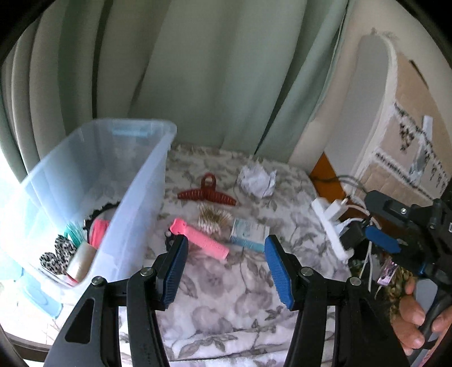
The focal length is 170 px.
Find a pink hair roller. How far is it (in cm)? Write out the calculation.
Pixel: (214, 249)
Edges: (172, 223), (226, 256)
Size in the image = √((226 - 172)² + (256 - 223)²) = 63 px
True size ≈ 10.6 cm
Distance from the camera = focal length · true size / size in the image = 170 · 10.6 / 63 = 28.6 cm
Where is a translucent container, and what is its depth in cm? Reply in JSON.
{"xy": [110, 161], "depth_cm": 32.7}
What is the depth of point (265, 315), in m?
0.228
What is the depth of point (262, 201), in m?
0.416
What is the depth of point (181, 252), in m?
0.099
